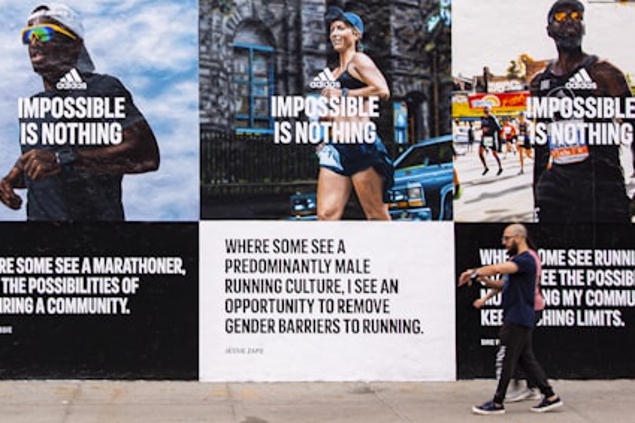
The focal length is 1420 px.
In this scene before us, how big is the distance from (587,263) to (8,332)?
21.0 ft

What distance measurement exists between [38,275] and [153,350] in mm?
1509

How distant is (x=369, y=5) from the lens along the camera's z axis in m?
15.9

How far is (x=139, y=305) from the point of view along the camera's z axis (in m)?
15.7

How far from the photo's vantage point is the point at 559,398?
1458cm

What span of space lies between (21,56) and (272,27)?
282 cm

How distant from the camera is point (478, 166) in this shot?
1598 cm

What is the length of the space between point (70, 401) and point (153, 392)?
3.27ft

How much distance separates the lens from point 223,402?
14.3 m

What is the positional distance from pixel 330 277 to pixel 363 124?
67.7 inches

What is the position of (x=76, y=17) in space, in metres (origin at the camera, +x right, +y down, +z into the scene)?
(-2.66, -2.15, 15.55)

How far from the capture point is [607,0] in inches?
634

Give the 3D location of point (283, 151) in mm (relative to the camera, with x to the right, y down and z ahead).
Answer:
(-379, -661, 15792)

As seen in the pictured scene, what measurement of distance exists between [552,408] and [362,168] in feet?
11.4

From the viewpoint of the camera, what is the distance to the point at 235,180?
15725mm

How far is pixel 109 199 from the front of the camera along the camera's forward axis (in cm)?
1561

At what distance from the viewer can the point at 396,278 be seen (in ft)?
52.1

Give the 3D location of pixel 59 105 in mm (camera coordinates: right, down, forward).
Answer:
(-2858, -1169, 15553)
